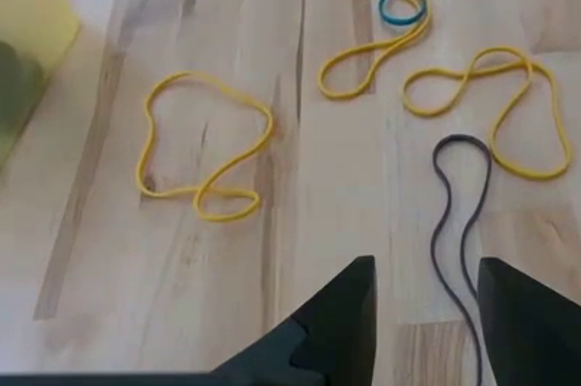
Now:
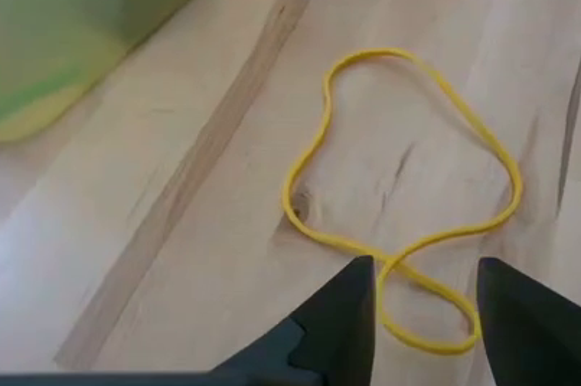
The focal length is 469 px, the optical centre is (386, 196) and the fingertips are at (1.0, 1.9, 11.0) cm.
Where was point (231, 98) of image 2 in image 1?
[90, 141]
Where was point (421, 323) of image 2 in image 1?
[225, 210]
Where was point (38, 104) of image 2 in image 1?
out of view
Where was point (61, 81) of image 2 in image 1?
out of view
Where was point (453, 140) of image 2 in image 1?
[230, 111]
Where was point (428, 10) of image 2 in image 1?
[200, 38]
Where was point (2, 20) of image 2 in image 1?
out of view
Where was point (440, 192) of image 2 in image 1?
[228, 142]
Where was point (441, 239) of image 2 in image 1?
[231, 165]
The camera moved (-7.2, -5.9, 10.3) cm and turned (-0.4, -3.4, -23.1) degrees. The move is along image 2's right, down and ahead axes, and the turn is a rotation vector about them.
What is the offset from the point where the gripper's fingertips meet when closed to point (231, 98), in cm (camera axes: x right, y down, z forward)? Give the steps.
Same point in image 1: (90, 141)
Lens distortion: small
Without the rotation = (90, 141) rotated by (0.4, 3.4, 23.1) degrees = (170, 37)
Parallax in x = 170 − 231 = -61 px
Pixels from centre = 170 − 386 = -216 px
Depth = (focal length × move right − pixels from centre × move ahead) ÷ parallax = (469 × (-7.2) − (-216) × 10.3) ÷ (-61) = (-3376.8 − (-2224.8)) ÷ (-61) = -1152 ÷ (-61) = 18.9 cm
Right of the camera = (x − centre x) × depth ÷ focal length = (231 − 386) × 18.9 ÷ 469 = -6.2 cm
Down from the camera = (y − centre y) × depth ÷ focal length = (98 − 196) × 18.9 ÷ 469 = -3.9 cm
Offset = (right, down, depth) − fingertips = (-6.2, -3.9, 18.9) − (1.0, 1.9, 11.0) = (-7.2, -5.8, 7.9) cm
Between the fingers? no
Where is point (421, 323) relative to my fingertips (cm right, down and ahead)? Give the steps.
Same point in image 1: (225, 210)
Lens distortion: small
Without the rotation = (225, 210) rotated by (0.4, 3.4, 23.1) degrees = (263, 149)
Parallax in y = 149 − 323 = -174 px
Pixels from centre = 149 − 196 = -47 px
Depth = (focal length × move down − pixels from centre × move ahead) ÷ parallax = (469 × (-5.9) − (-47) × 10.3) ÷ (-174) = (-2767.1 − (-484.1)) ÷ (-174) = -2283 ÷ (-174) = 13.1 cm
Right of the camera = (x − centre x) × depth ÷ focal length = (421 − 386) × 13.1 ÷ 469 = 1.0 cm
Down from the camera = (y − centre y) × depth ÷ focal length = (323 − 196) × 13.1 ÷ 469 = 3.5 cm
Offset = (right, down, depth) − fingertips = (1.0, 3.5, 13.1) − (1.0, 1.9, 11.0) = (0.0, 1.6, 2.1) cm
Between the fingers? no
